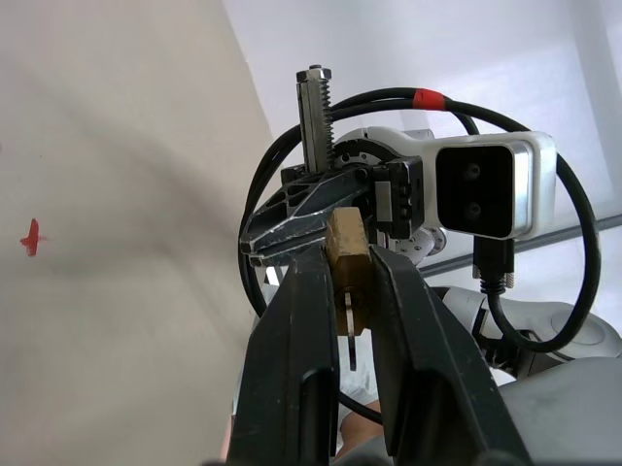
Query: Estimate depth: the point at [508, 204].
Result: About 14.7 centimeters.
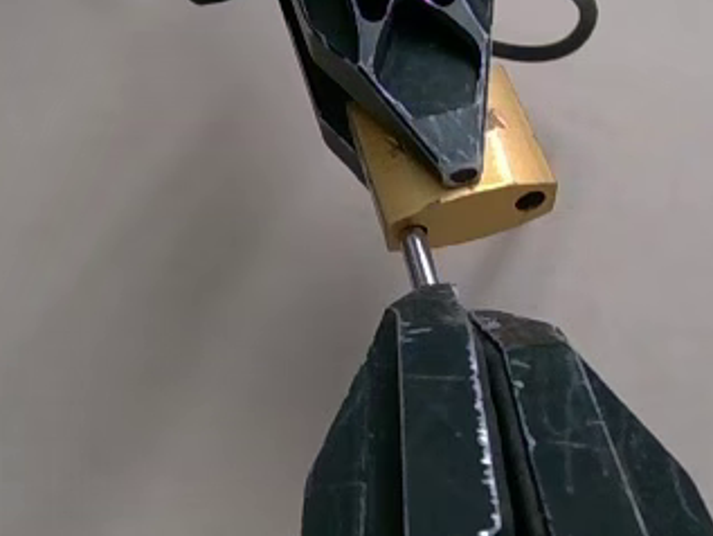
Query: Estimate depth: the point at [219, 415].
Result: About 22.0 centimeters.
